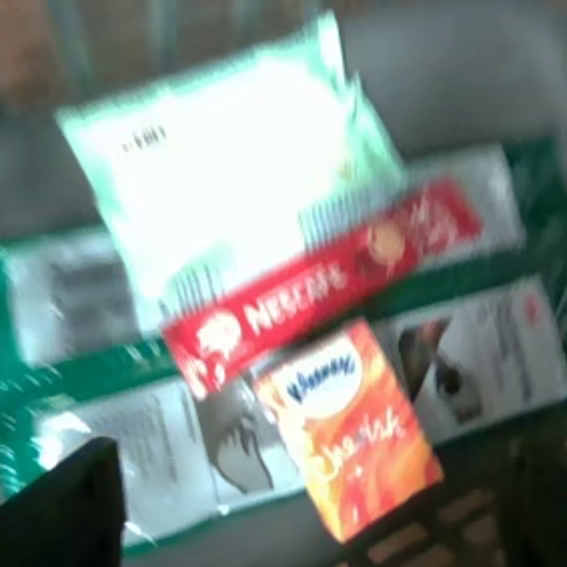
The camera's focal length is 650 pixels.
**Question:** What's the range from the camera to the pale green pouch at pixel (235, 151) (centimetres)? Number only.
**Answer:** 28.2

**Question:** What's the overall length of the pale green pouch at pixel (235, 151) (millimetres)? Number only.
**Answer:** 133

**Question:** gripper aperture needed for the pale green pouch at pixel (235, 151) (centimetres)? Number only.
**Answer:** 9.3

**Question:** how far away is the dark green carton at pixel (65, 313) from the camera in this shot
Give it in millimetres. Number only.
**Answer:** 270

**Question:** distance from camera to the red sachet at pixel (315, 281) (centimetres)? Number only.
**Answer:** 29.1

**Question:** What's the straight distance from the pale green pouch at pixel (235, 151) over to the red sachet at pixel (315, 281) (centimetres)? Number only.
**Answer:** 6.7

